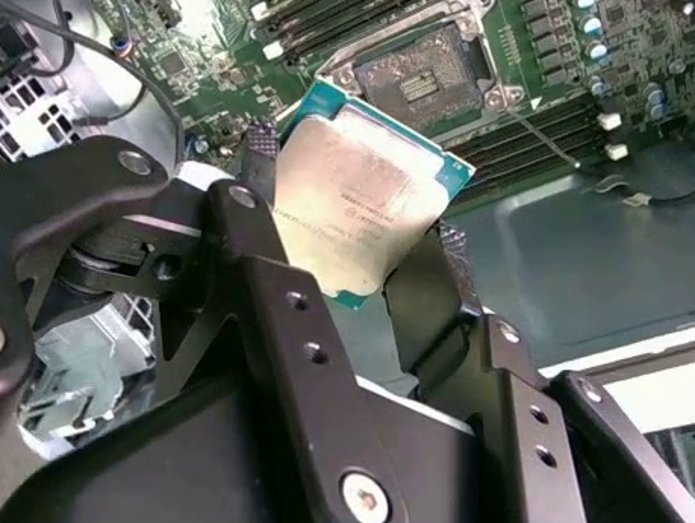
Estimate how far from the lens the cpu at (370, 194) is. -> About 5.7 inches
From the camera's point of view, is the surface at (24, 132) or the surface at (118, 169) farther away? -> The surface at (24, 132)
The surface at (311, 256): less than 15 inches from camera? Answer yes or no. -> Yes
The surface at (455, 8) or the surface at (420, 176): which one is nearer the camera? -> The surface at (420, 176)
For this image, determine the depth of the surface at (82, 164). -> About 3.7 inches
